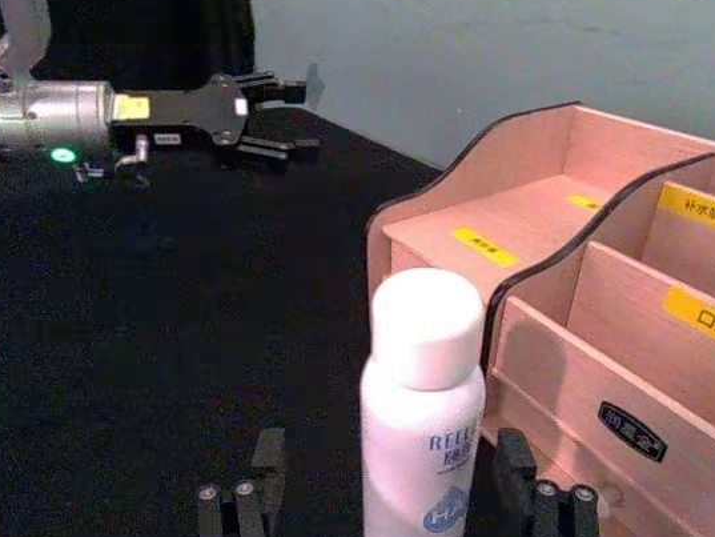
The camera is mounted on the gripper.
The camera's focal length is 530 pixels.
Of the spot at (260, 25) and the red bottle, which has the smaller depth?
Not visible.
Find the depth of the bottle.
16.6 centimeters.
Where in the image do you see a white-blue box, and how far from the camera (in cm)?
Not in view.
